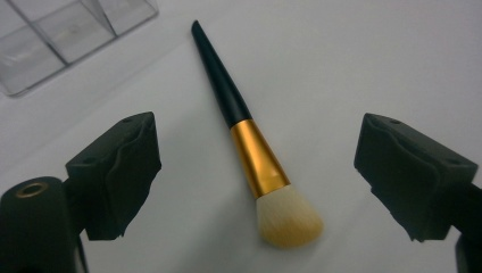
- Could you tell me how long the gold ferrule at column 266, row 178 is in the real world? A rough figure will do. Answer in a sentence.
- I make the gold ferrule at column 266, row 178 about 5 cm.
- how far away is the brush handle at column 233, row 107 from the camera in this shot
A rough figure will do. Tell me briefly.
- 16 cm, roughly.
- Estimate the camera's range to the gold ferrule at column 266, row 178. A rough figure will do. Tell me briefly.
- 15 cm, roughly.
